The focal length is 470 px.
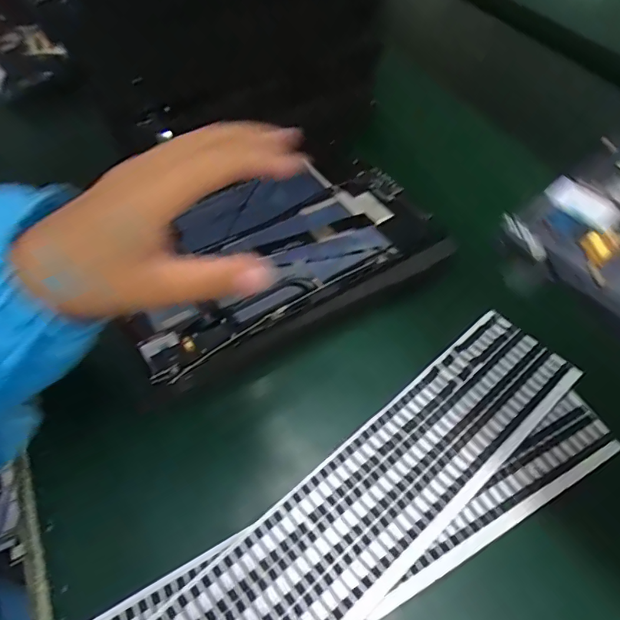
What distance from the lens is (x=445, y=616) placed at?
23.7 centimetres

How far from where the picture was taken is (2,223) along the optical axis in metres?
0.204

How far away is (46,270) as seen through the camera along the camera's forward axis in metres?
0.190

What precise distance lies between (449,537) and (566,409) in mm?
114

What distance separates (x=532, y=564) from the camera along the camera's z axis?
0.251m

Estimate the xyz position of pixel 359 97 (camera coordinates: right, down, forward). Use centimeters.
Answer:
(5.4, -23.2, 51.4)

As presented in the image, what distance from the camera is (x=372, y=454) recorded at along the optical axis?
28.3cm

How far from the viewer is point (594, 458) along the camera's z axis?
28.1 cm

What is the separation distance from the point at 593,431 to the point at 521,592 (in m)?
0.108

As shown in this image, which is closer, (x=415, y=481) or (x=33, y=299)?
(x=33, y=299)

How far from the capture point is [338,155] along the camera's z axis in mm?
536

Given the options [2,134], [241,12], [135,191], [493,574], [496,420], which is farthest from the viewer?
[2,134]

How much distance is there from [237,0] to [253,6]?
2.5 cm

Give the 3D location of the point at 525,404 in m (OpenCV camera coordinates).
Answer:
(0.137, 0.060, 0.299)

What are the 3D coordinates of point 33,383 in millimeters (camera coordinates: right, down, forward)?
(-136, 36, 231)

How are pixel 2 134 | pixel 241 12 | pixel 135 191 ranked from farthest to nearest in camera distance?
pixel 2 134, pixel 241 12, pixel 135 191

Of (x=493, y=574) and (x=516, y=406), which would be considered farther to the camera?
(x=516, y=406)

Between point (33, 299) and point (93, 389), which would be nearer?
point (33, 299)

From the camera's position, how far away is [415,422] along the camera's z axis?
11.58 inches

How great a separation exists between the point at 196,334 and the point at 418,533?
18.0 cm

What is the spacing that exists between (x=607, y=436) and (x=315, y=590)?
19.7 centimetres

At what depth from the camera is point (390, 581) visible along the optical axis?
0.244m

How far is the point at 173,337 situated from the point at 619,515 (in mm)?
284
